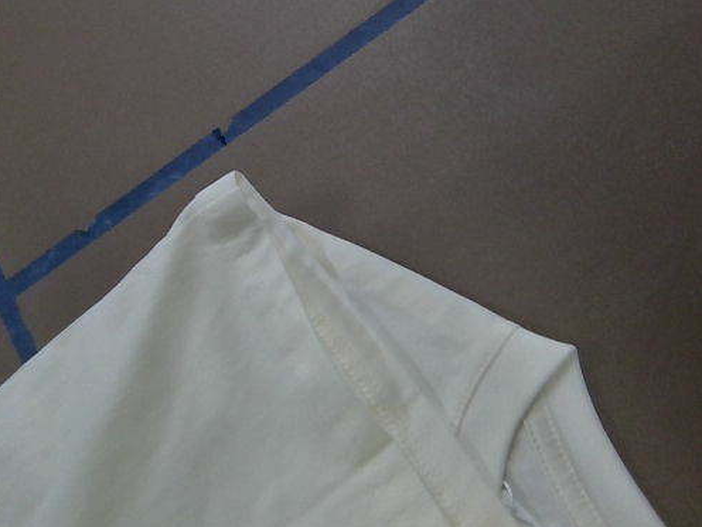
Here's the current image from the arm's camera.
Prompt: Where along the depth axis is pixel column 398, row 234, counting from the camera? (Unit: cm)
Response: ~27.2cm

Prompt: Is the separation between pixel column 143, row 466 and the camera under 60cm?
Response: yep

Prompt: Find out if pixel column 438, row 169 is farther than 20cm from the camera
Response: yep

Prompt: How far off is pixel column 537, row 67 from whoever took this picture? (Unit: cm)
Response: ~27.5cm

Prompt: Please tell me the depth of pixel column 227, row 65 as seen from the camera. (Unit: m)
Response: ~0.305m

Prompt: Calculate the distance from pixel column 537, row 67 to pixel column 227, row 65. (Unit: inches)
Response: ~5.5in

